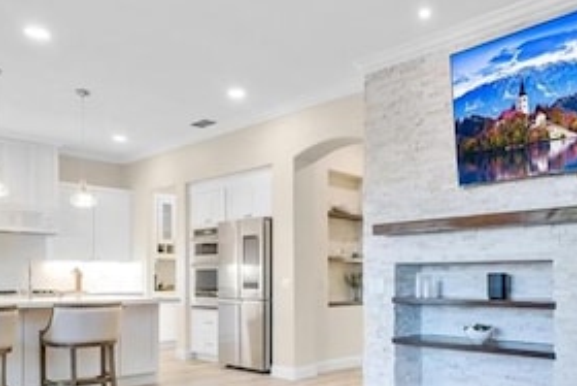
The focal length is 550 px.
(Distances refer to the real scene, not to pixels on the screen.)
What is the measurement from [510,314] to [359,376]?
242cm

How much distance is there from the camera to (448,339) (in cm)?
424

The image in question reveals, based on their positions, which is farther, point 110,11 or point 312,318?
point 312,318

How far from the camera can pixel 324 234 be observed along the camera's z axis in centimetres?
648

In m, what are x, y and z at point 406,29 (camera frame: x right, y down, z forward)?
(0.94, -1.22, 4.36)

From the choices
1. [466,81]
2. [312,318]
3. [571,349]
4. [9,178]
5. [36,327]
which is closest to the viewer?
[571,349]

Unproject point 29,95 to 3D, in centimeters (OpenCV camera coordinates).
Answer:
(-253, -91, 635)

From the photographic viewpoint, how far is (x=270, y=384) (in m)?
5.63

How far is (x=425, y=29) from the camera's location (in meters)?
4.34

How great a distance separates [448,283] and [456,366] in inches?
27.3

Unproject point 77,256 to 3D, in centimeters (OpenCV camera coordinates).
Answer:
(-289, 97, 840)

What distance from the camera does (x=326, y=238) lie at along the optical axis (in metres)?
6.54

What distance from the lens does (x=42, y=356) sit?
16.7 feet

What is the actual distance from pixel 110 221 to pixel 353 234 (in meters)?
3.74

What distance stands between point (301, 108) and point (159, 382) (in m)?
3.28

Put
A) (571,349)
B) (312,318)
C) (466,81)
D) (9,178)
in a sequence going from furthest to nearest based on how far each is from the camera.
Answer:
(9,178) > (312,318) > (466,81) > (571,349)

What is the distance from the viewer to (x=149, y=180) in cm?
872

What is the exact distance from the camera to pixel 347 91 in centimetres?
564

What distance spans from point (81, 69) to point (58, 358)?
2.59 meters

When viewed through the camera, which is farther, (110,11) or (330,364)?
(330,364)

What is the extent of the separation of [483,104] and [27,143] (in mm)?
6231

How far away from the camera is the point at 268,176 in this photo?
22.3ft
